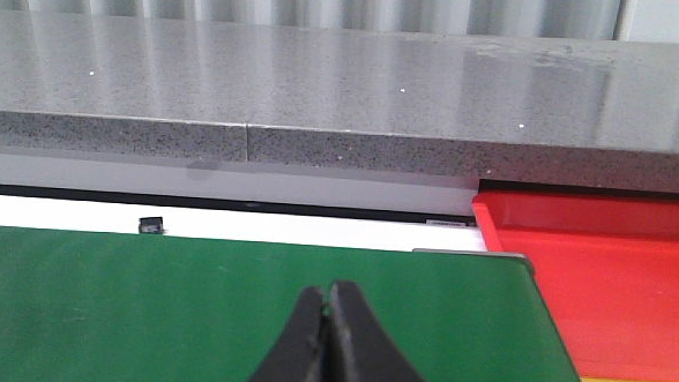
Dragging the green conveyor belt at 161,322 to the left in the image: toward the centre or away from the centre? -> Away from the centre
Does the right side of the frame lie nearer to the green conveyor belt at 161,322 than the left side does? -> No
